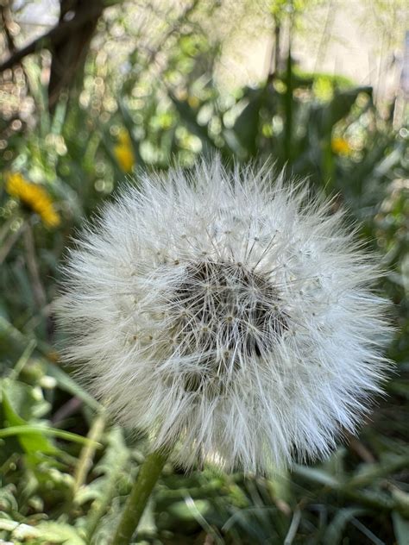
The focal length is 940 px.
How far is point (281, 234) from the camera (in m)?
0.29
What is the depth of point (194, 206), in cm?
29.9
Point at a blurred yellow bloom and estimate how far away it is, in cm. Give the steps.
Pixel: (32, 197)
Endpoints: (6, 173), (59, 222)
Size in pixels = sqrt((59 - 6)^2 + (222 - 173)^2) = 72 px
Physical size ≈ 3.4 cm
Depth = focal length * physical size / size in pixels = 940 * 3.4 / 72 = 44.4 cm
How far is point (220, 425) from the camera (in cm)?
27.5
